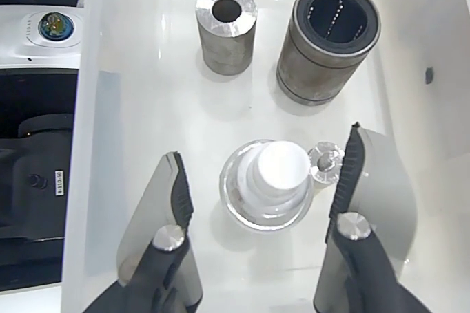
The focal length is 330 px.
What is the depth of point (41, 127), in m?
0.554
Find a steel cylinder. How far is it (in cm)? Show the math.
Position in the image: (224, 36)
Endpoints: (198, 30), (255, 30)
Apparent span = 255 − 198 = 57 px
True span ≈ 3.5 cm
Depth = focal length × true span ÷ apparent span = 330 × 3.5 ÷ 57 = 20.3 cm
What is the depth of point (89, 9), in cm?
14.5
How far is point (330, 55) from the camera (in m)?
0.179
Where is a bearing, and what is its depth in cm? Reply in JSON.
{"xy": [327, 45], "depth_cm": 17.9}
